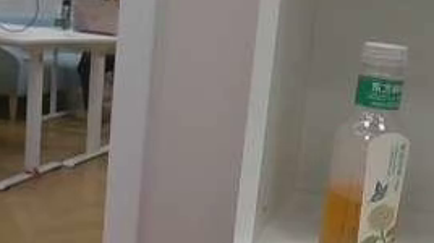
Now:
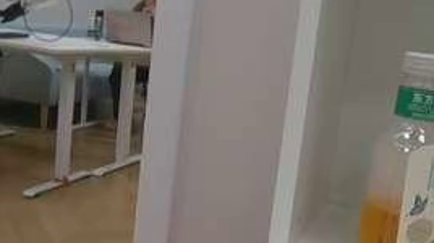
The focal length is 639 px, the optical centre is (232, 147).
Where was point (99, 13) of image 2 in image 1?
[66, 2]
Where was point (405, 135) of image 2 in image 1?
[365, 123]
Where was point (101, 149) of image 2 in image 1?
[72, 140]
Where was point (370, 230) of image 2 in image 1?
[333, 217]
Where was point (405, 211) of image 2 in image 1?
[367, 198]
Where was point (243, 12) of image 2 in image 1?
[207, 3]
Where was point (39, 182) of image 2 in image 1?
[9, 174]
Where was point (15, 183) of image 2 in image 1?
out of view
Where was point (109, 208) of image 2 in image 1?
[81, 199]
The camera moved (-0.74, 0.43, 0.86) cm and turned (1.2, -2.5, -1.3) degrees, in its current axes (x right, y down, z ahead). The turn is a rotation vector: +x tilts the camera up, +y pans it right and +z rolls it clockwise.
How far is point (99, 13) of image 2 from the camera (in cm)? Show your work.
Match in image 1: (66, 2)
Lens distortion: small
Without the rotation = (66, 2) rotated by (-1.2, 2.5, 1.3) degrees = (99, 14)
Disparity in y = 14 − 13 = 1 px, too small to triangulate
Depth by eye ≈ 472.8 cm
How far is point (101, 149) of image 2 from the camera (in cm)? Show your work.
Match in image 1: (72, 140)
Lens distortion: small
Without the rotation = (72, 140) rotated by (-1.2, 2.5, 1.3) degrees = (101, 150)
Disparity in y = 150 − 149 = 1 px, too small to triangulate
Depth by eye ≈ 419.1 cm
